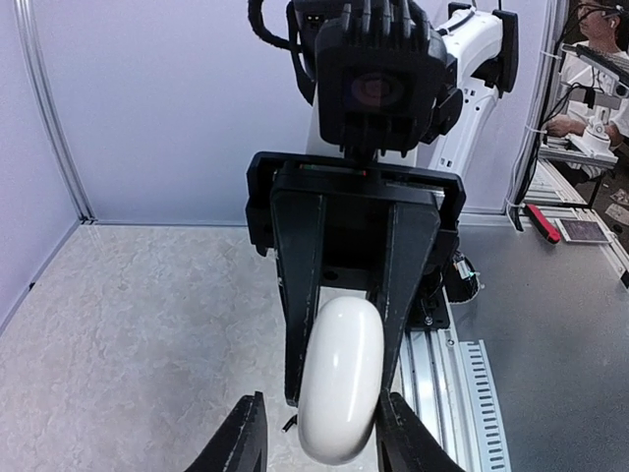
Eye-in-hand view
**please estimate depth for pixel (161,28)
Measure in inches.**
19.8 inches.

**Pixel (331,188) and pixel (547,262): which one is nearer to the camera?**
Pixel (331,188).

**distance from camera to pixel (192,368)? Measure in inches.**
17.1 inches.

